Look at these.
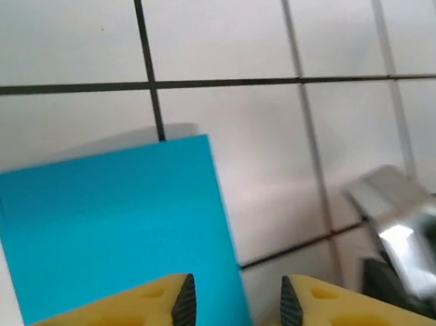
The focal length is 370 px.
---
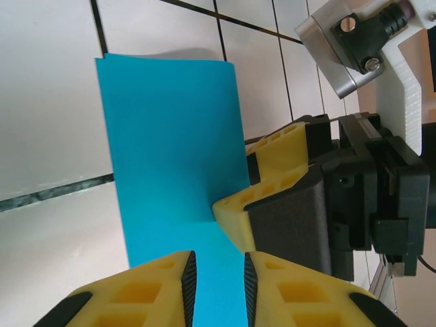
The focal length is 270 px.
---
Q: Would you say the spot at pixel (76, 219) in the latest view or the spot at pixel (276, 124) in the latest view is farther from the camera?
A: The spot at pixel (276, 124) in the latest view.
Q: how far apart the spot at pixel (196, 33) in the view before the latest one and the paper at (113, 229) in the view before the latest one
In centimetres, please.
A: 11.0 cm.
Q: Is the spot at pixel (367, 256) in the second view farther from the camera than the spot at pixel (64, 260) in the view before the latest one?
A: Yes.
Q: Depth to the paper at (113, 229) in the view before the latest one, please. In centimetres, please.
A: 16.5 cm.
